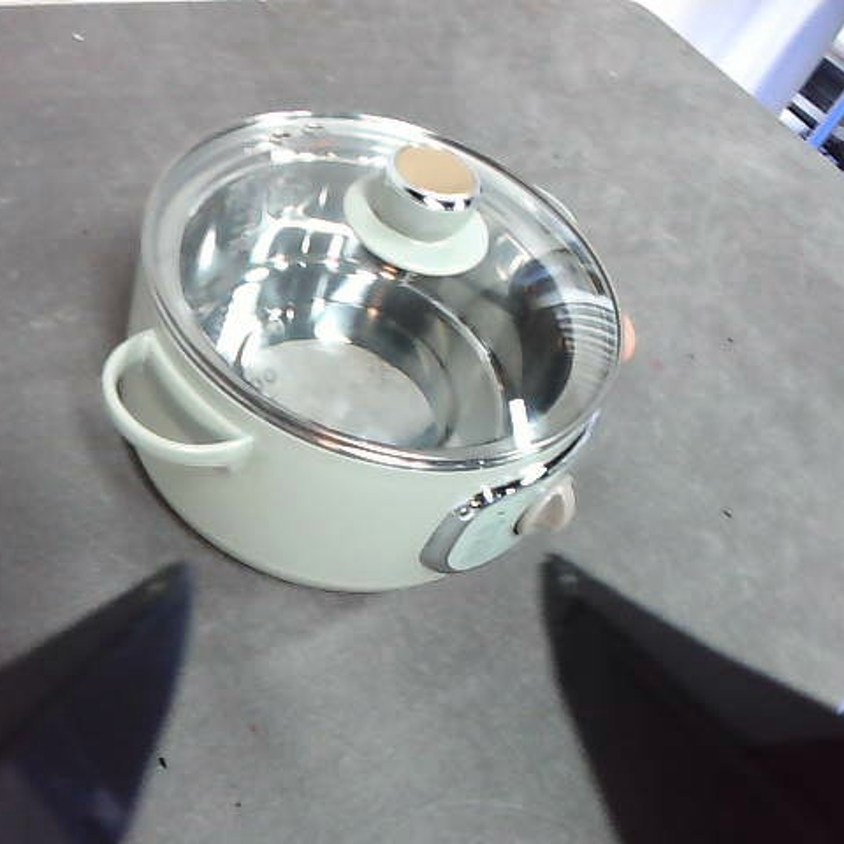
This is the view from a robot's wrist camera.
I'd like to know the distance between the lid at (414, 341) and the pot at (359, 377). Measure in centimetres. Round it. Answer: approx 4 centimetres
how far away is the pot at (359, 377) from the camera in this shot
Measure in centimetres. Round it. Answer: Estimated at 51 centimetres.
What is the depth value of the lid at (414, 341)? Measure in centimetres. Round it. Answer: Approximately 51 centimetres.
